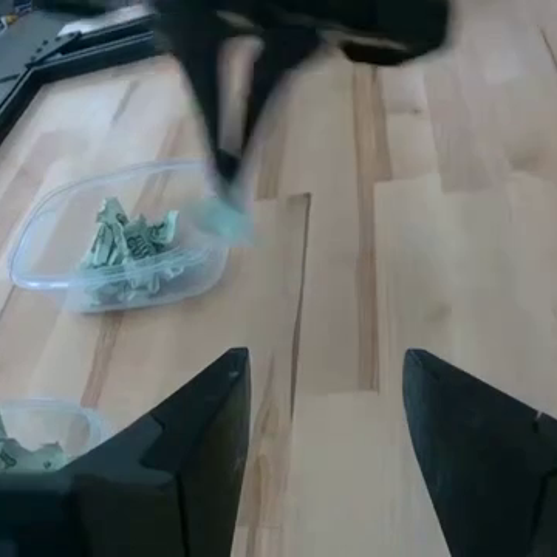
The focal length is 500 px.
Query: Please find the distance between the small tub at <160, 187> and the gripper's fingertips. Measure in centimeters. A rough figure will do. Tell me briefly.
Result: About 33cm straight-line.
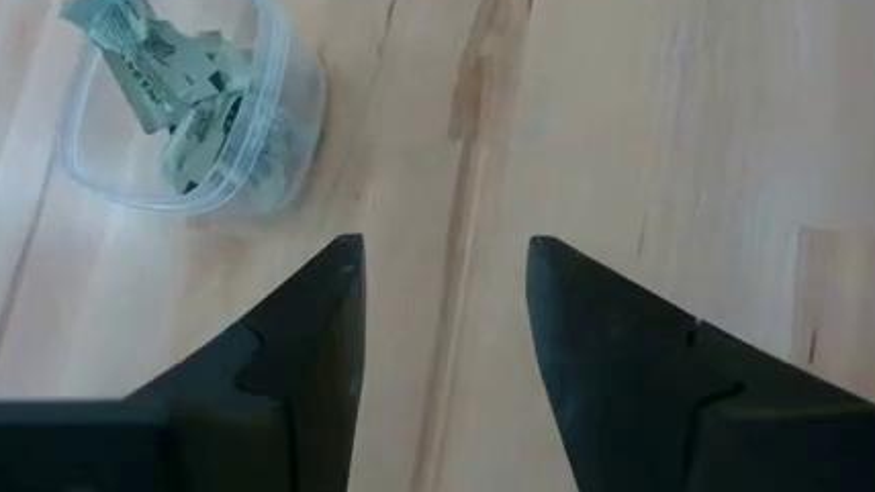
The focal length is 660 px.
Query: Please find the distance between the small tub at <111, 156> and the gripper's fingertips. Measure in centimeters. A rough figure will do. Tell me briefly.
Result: About 24cm straight-line.
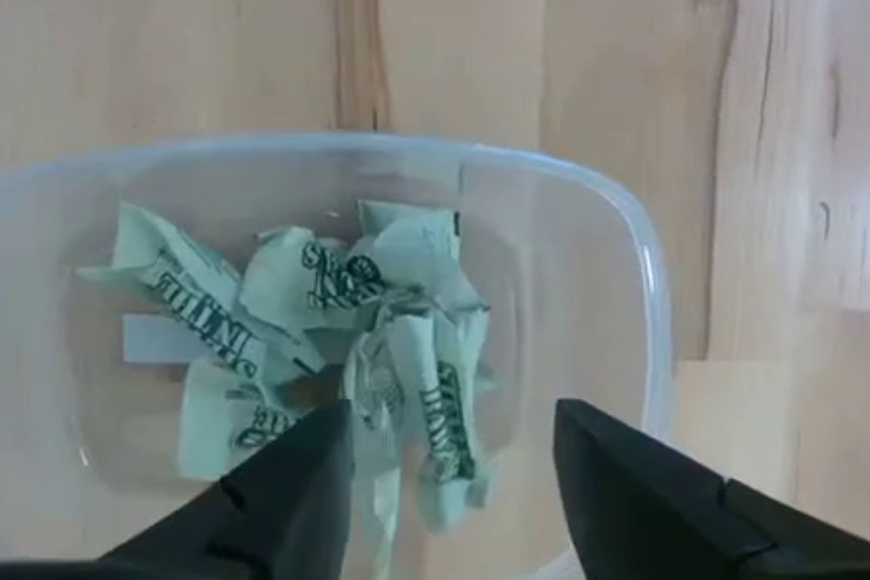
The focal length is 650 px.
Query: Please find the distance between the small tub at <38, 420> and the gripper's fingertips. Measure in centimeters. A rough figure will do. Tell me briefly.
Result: About 11cm straight-line.
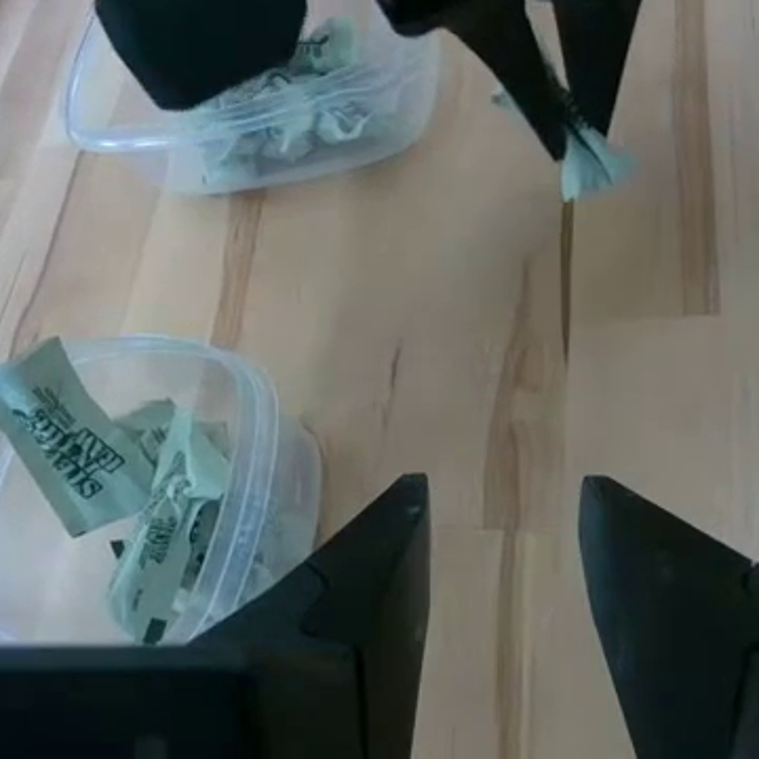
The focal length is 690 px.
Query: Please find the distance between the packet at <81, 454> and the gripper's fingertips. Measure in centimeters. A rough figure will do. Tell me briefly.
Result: About 13cm straight-line.
